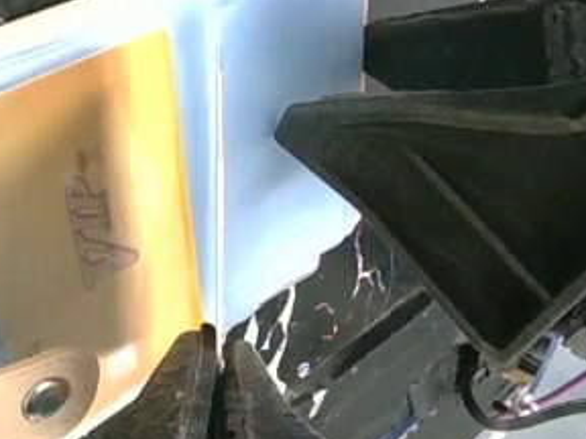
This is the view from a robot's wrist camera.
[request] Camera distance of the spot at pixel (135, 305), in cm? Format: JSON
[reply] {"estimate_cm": 20.6}
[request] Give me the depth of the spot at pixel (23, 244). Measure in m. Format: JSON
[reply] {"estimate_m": 0.177}
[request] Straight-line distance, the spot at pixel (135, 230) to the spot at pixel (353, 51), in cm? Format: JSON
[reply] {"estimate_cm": 8.8}
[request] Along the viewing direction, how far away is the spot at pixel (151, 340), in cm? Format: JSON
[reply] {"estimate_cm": 21.4}
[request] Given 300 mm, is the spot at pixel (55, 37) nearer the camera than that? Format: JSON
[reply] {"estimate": true}
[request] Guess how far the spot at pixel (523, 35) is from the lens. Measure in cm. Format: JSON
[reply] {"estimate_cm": 22.9}
